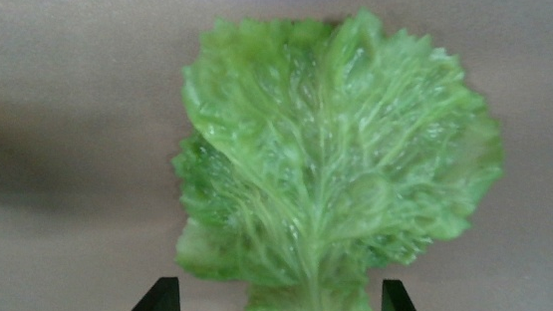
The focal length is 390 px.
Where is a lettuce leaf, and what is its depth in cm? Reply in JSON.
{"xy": [332, 199], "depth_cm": 13.3}
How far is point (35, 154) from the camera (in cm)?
15.1
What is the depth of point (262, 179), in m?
0.126
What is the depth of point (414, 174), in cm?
13.5
